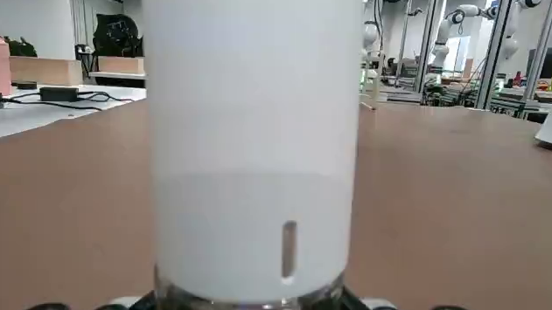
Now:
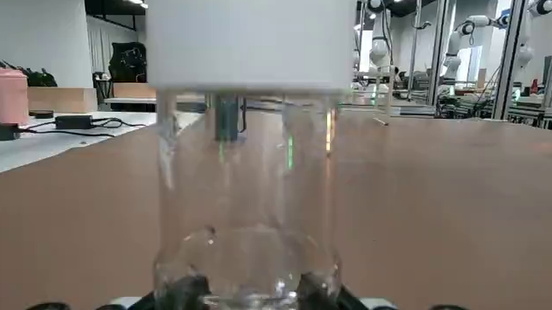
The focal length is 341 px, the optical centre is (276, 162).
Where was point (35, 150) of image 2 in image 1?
[20, 121]
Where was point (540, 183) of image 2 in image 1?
[513, 169]
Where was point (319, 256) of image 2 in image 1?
moved
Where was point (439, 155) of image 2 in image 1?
[422, 140]
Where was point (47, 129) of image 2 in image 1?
[32, 100]
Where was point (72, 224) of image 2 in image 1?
[66, 192]
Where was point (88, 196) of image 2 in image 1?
[81, 166]
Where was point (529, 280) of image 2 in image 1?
[494, 252]
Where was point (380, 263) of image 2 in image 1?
[362, 234]
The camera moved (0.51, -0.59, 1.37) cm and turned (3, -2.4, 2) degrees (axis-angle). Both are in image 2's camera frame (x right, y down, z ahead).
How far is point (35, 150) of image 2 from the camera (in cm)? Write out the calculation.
In image 1: (20, 121)
Lens distortion: small
Corrected for the turn = (20, 121) rotated by (-3, 2.4, -2) degrees = (42, 148)
Disparity in x = 42 - 35 = 7 px, too small to triangulate
Depth by eye ≈ 62.6 cm
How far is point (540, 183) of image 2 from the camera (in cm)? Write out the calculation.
In image 1: (513, 169)
Lens distortion: small
Corrected for the turn = (513, 169) rotated by (-3, 2.4, -2) degrees = (536, 179)
Disparity in x = 536 - 540 = -4 px, too small to triangulate
Depth by eye ≈ 46.7 cm
